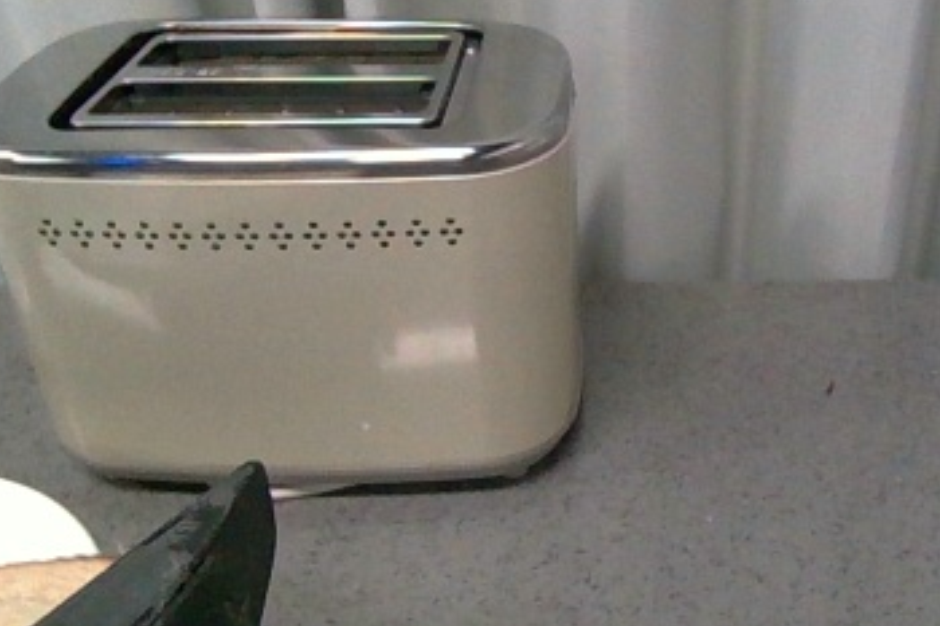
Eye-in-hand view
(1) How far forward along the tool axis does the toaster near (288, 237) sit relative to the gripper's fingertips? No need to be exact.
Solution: 12 inches.
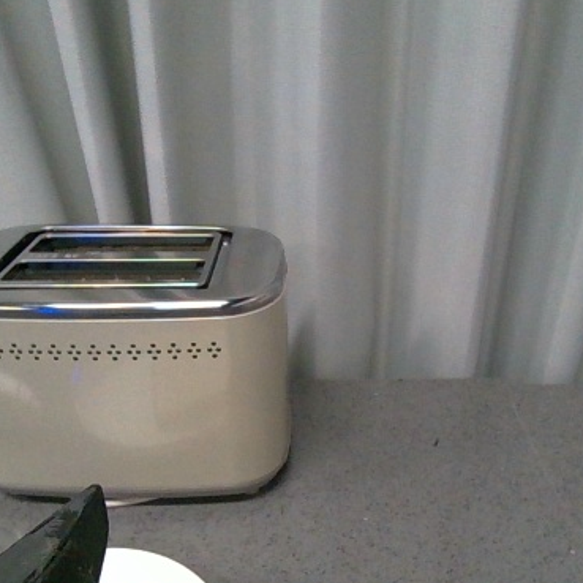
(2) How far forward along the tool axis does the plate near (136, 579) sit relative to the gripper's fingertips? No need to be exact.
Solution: 9 inches.
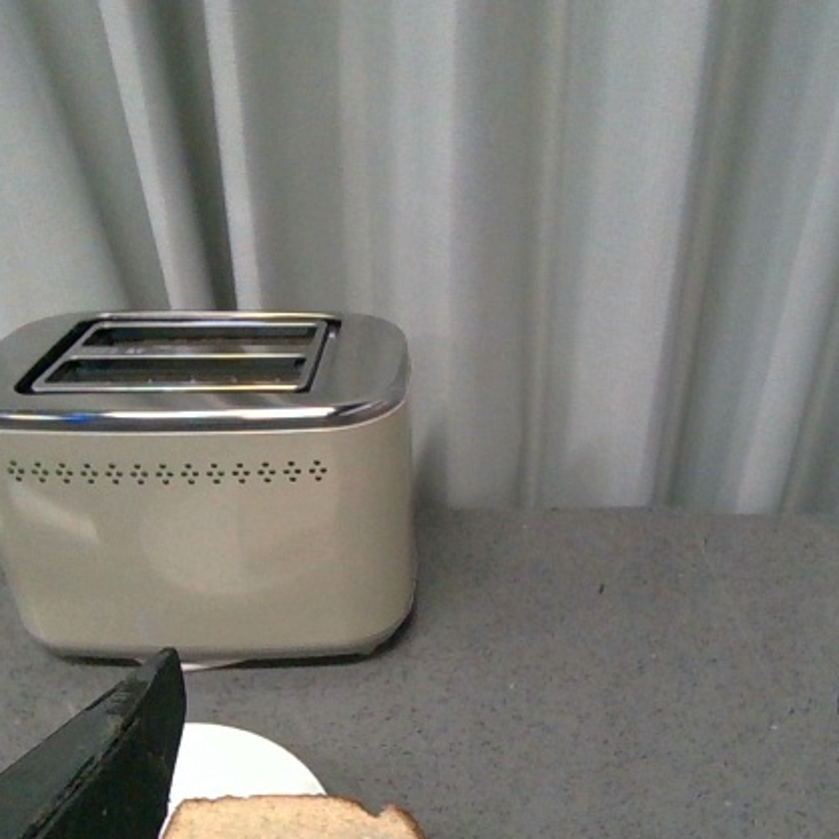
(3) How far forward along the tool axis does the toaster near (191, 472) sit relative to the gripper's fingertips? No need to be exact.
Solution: 12 inches.
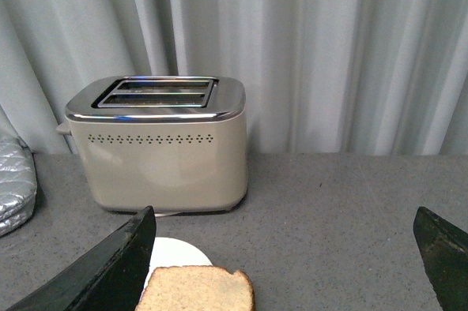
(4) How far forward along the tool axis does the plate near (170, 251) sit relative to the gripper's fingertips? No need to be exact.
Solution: 9 inches.
